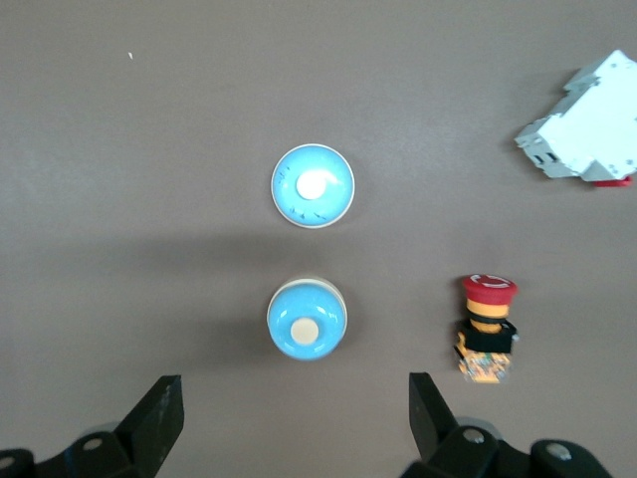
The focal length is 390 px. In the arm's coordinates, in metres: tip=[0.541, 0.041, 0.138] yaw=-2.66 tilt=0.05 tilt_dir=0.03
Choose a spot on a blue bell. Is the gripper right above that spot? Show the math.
Blue bell: at (306, 320)
Spot straight below the gripper: (311, 307)
Gap right in the image ≈ -0.004 m
Gap up in the image ≈ -0.008 m
Image right, in the arm's axes = (cos(yaw), sin(yaw)) = (cos(-2.66), sin(-2.66)) = (-0.886, -0.463)
Image up, in the arm's axes = (-sin(yaw), cos(yaw)) = (0.463, -0.886)
Move = gap right * image right + gap up * image up = -0.004 * (-0.886, -0.463) + (-0.008) * (0.463, -0.886) = (0.000, 0.009) m
New position = tip + move = (0.541, 0.041) + (0.000, 0.009) = (0.541, 0.050) m
Length of the move = sqrt(0.000^2 + 0.009^2) = 0.009 m
Lined up (within 0.02 m)? 0.009 < 0.02, so yes
